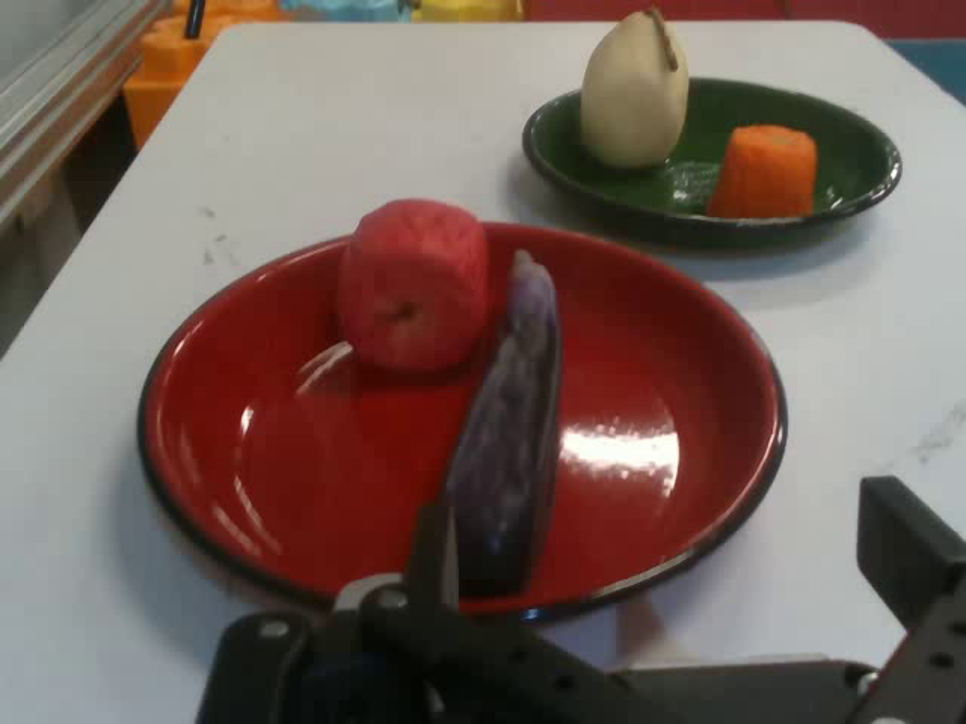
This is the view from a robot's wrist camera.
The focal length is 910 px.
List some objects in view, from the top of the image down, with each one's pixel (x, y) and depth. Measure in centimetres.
1. orange plastic block: [169, 59], 96.3 cm
2. white pear: [634, 92], 54.5 cm
3. green plate: [859, 165], 55.0 cm
4. orange carrot piece: [766, 171], 49.2 cm
5. red apple: [412, 285], 37.7 cm
6. red plate: [673, 423], 37.9 cm
7. purple eggplant: [500, 481], 29.8 cm

